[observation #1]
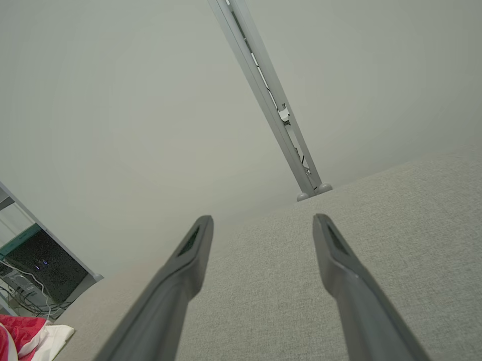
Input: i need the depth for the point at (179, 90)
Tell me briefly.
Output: Somewhere near 69.3 centimetres.
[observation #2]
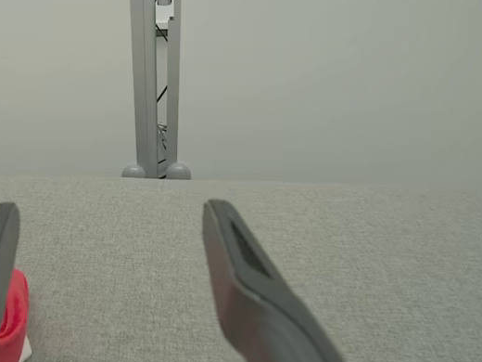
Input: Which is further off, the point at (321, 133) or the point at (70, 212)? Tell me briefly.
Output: The point at (321, 133), by depth.
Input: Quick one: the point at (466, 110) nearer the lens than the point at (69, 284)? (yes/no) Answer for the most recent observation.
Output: no
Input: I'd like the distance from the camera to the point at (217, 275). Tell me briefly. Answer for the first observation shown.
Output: Approximately 36.3 centimetres.
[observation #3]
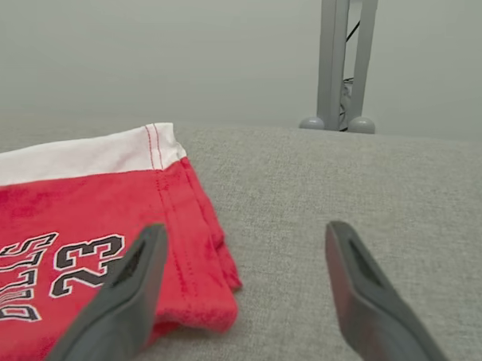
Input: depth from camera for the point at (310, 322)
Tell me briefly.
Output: 15.1 centimetres, roughly.
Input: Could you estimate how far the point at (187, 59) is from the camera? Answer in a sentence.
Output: The depth is 59.8 centimetres.
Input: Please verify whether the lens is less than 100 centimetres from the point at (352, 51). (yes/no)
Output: yes
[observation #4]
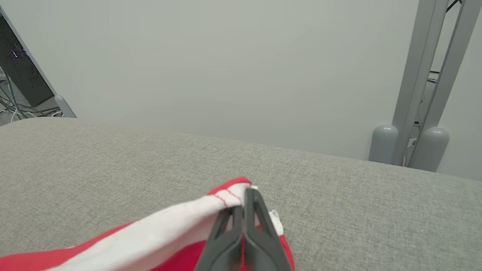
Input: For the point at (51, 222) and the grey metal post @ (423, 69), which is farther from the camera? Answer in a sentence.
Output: It's the grey metal post @ (423, 69).
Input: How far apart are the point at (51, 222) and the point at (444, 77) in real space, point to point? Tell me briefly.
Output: Close to 49.8 centimetres.
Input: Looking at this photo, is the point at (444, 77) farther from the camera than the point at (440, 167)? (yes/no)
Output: no
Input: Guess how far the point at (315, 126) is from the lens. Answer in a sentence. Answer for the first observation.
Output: It's roughly 67.3 centimetres from the lens.
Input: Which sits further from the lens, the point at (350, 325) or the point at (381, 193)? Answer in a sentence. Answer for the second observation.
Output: The more distant is the point at (381, 193).
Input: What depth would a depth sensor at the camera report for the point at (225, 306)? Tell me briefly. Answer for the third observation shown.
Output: Looks like 14.4 centimetres.
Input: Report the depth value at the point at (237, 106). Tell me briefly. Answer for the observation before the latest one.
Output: Somewhere near 62.3 centimetres.
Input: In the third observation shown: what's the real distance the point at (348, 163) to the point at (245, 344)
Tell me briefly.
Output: 15.2 centimetres or so.
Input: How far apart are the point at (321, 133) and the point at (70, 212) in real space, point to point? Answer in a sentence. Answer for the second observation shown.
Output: They're about 47.1 centimetres apart.
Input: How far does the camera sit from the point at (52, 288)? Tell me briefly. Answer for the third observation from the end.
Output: Roughly 27.6 centimetres from the viewpoint.
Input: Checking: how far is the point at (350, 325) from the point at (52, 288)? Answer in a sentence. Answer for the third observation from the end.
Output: My estimate is 17.9 centimetres.
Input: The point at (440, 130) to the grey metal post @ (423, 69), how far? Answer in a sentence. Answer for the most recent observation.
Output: I'd say 10.9 centimetres.
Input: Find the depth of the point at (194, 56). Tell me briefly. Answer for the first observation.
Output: Looks like 65.2 centimetres.
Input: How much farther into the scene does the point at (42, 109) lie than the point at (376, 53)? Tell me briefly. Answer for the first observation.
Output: Roughly 22.2 centimetres farther from the camera.
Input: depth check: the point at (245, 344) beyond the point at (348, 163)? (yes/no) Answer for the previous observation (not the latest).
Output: no
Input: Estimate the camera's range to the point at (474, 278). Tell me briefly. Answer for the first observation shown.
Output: Estimated at 17.9 centimetres.
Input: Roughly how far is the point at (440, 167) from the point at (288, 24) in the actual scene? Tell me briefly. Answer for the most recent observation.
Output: Somewhere around 35.0 centimetres.
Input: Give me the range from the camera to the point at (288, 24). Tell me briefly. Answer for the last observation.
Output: 44.0 centimetres from the camera.
